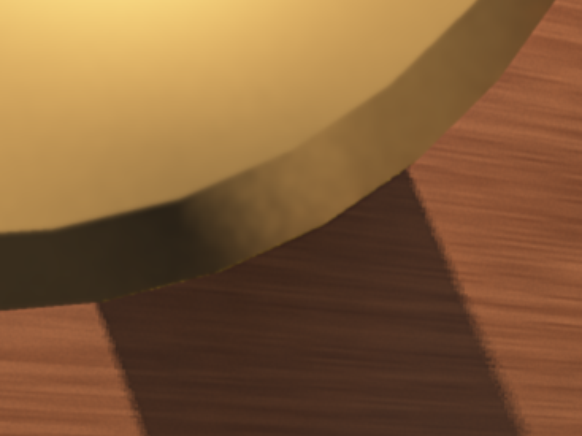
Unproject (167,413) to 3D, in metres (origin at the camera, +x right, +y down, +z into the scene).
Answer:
(-0.030, 0.048, 0.136)

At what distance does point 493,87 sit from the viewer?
0.460 ft

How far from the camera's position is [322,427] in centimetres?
13.8

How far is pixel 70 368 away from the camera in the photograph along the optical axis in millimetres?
135

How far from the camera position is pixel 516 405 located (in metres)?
0.140

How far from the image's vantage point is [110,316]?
0.135m

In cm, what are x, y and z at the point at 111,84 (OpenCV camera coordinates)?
(-0.8, -0.6, 2.7)

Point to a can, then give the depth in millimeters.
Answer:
(157, 80), 27 millimeters

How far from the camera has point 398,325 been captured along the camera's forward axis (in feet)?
0.455

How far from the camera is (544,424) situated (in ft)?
0.461

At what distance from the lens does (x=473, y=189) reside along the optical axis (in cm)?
14.0
